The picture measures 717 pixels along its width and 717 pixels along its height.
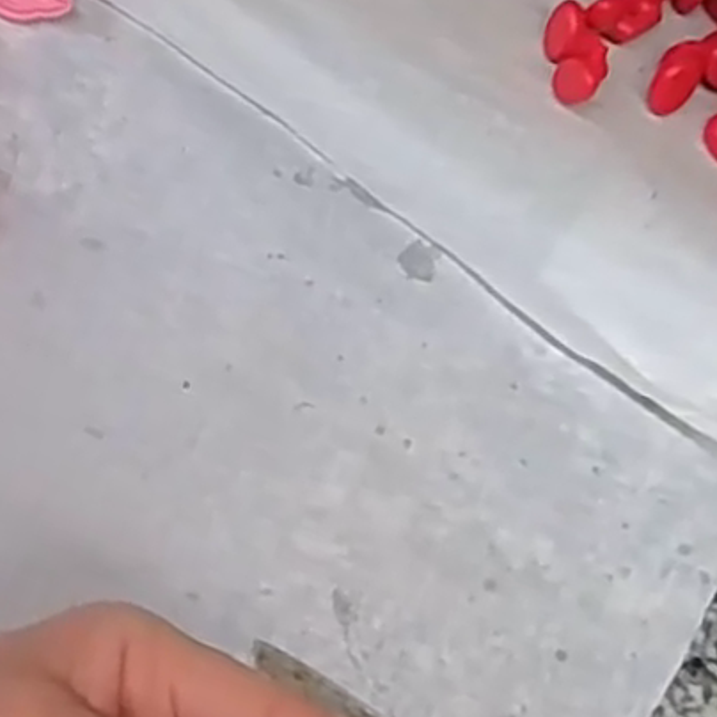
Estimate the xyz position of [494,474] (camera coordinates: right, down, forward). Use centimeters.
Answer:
(3.8, 3.3, 32.6)

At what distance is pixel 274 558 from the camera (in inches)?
11.98

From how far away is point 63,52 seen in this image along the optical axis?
344 mm

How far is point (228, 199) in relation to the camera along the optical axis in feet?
1.07

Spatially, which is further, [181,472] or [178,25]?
[178,25]

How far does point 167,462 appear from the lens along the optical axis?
30.0 centimetres

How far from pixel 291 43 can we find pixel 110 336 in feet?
0.38

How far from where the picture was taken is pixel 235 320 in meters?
0.31

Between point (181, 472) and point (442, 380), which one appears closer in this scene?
point (181, 472)

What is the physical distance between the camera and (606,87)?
0.36m

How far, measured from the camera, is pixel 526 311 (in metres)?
0.34

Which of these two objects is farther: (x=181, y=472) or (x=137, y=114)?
(x=137, y=114)

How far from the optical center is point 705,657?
0.32 meters

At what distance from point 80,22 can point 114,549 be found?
0.17 m

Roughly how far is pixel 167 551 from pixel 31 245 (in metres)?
0.10

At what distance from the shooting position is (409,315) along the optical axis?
1.088 feet

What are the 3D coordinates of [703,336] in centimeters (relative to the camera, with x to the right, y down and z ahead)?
(9.9, -0.7, 34.2)

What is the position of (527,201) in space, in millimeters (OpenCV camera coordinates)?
(50, -48, 343)

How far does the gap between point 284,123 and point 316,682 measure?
0.544 feet

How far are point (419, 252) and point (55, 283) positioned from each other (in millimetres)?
110

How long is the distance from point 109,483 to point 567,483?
0.13 m
